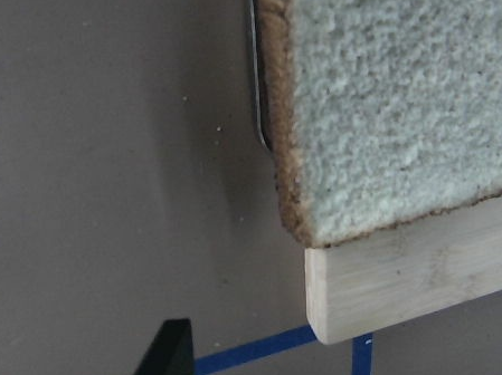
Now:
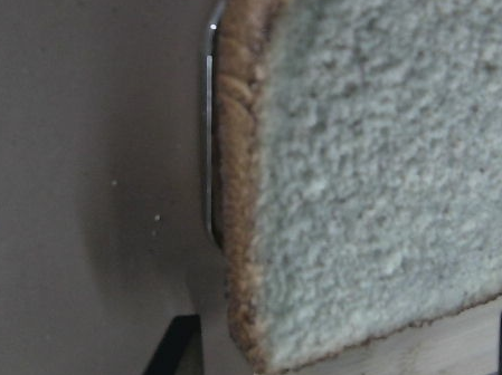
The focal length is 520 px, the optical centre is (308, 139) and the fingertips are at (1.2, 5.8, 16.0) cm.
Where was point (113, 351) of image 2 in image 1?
[189, 245]
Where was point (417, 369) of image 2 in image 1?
[448, 273]
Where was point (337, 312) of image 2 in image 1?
[366, 198]
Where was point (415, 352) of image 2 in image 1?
[444, 254]
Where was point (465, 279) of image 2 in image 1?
[477, 174]
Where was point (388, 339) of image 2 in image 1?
[413, 227]
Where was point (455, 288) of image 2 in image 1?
[468, 181]
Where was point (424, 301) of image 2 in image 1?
[441, 192]
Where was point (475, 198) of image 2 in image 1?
[476, 97]
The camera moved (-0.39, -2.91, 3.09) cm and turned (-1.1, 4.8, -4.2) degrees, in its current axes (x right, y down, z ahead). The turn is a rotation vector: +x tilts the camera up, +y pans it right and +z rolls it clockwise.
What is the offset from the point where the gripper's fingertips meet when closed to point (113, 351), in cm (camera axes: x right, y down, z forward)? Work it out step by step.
Same point in image 1: (189, 245)
Lens distortion: small
With the camera's turn undone = (189, 245) rotated by (1.1, -4.8, 4.2) degrees = (135, 226)
Shift in y = 226 − 351 = -125 px
Pixels from centre = 226 − 139 = 87 px
Depth = (focal length × move down − pixels from centre × move ahead) / shift = (520 × (-2.91) − 87 × 3.09) / (-125) = (-1513.2 − 268.83) / (-125) = -1782.03 / (-125) = 14.3 cm
Right of the camera = (x − centre x) × depth / focal length = (113 − 308) × 14.3 / 520 = -5.4 cm
Down from the camera = (y − centre y) × depth / focal length = (351 − 139) × 14.3 / 520 = 5.8 cm
Offset = (right, down, depth) − fingertips = (-5.4, 5.8, 14.3) − (1.2, 5.8, 16.0) = (-6.6, 0.0, -1.7) cm
Would the fingertips close on that exact spot? no
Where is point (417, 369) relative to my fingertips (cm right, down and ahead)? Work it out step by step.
Same point in image 1: (448, 273)
Lens distortion: small
With the camera's turn undone = (448, 273) rotated by (1.1, -4.8, 4.2) degrees = (392, 268)
Shift in y = 268 − 369 = -101 px
Pixels from centre = 268 − 139 = 129 px
Depth = (focal length × move down − pixels from centre × move ahead) / shift = (520 × (-2.91) − 129 × 3.09) / (-101) = (-1513.2 − 398.61) / (-101) = -1911.81 / (-101) = 18.9 cm
Right of the camera = (x − centre x) × depth / focal length = (417 − 308) × 18.9 / 520 = 4.0 cm
Down from the camera = (y − centre y) × depth / focal length = (369 − 139) × 18.9 / 520 = 8.4 cm
Offset = (right, down, depth) − fingertips = (4.0, 8.4, 18.9) − (1.2, 5.8, 16.0) = (2.8, 2.6, 2.9) cm
Would the fingertips close on that exact spot? no
